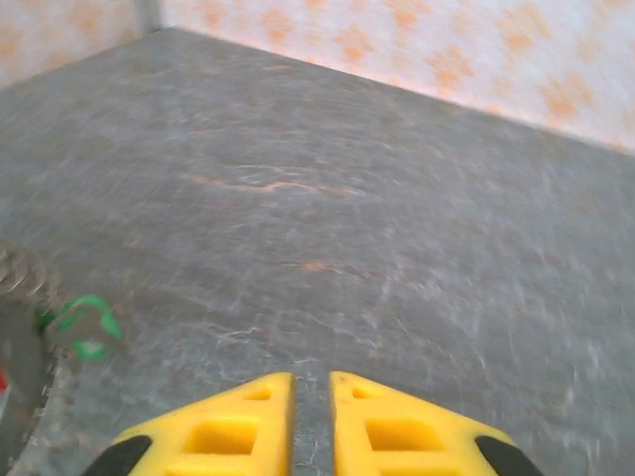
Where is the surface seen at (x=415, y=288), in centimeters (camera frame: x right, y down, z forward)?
(7.6, 3.9, 32.7)

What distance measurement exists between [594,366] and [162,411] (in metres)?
0.28

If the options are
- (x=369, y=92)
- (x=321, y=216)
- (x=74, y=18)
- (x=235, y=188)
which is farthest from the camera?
(x=74, y=18)

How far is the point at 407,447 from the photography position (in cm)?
7.3

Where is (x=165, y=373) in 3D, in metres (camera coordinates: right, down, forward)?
(-0.100, 0.089, 0.274)

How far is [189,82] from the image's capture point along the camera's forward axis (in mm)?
588

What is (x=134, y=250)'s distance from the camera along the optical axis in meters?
0.35

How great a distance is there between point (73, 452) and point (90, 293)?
120mm

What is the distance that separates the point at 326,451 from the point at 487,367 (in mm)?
121

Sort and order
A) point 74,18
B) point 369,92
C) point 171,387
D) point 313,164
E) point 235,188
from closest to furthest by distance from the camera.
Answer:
1. point 171,387
2. point 235,188
3. point 313,164
4. point 369,92
5. point 74,18

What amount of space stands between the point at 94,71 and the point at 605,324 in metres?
0.70

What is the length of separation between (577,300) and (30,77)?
73.1cm

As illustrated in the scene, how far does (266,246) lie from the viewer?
1.173 feet

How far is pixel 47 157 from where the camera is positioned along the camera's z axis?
1.481 ft

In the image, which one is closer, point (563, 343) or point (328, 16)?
point (563, 343)

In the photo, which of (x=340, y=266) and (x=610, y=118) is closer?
(x=340, y=266)

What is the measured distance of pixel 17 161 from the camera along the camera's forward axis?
44.6cm

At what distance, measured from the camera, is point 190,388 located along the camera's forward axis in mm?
267

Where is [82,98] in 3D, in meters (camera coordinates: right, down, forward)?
(-0.317, -0.188, 0.553)

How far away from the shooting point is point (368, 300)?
318mm

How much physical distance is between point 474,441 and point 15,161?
0.53 m

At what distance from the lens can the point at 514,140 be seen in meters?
0.48
